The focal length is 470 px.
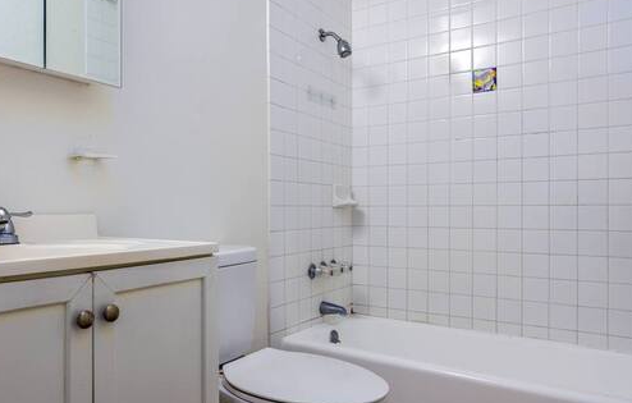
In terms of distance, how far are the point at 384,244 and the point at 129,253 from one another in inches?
74.1

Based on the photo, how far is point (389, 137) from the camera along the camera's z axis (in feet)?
8.41

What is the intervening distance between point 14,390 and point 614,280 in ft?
7.29

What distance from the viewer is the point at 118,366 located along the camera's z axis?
82cm

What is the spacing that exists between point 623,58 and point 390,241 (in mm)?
1333

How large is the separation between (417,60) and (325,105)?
0.55 m

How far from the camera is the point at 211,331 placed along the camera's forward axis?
1.02 m

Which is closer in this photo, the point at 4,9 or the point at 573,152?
the point at 4,9

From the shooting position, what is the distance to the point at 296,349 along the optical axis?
2017 millimetres

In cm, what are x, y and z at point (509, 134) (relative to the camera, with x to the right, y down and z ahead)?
(93, -32, 227)

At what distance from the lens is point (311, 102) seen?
231 cm

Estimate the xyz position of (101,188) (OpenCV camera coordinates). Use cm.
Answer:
(-62, -4, 132)

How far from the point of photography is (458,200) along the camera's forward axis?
2381mm

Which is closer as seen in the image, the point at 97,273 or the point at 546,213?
the point at 97,273

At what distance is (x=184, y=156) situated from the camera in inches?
63.7

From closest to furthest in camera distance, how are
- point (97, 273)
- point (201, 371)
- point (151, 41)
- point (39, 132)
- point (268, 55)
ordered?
point (97, 273), point (201, 371), point (39, 132), point (151, 41), point (268, 55)

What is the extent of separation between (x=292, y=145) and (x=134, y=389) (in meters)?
1.47

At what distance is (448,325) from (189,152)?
1.58m

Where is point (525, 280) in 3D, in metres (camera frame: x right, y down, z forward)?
(0.99, 0.38, 2.23)

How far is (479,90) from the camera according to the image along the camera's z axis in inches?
91.9

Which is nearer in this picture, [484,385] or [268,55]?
[484,385]

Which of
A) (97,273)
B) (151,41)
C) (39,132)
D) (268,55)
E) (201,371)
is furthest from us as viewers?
(268,55)

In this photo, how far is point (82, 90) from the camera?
1284mm
